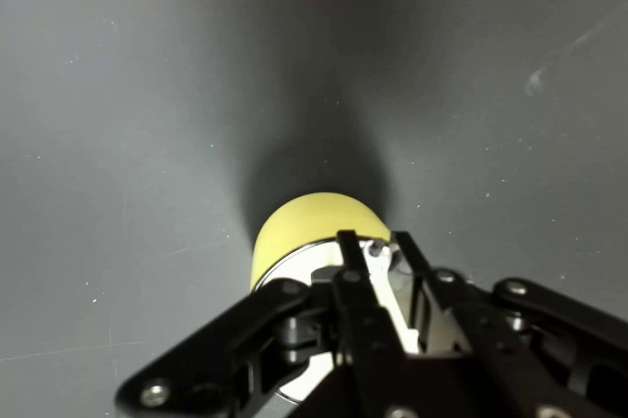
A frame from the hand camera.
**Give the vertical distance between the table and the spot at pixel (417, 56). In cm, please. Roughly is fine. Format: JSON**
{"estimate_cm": 0}

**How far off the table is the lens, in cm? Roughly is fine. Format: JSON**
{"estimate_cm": 25}

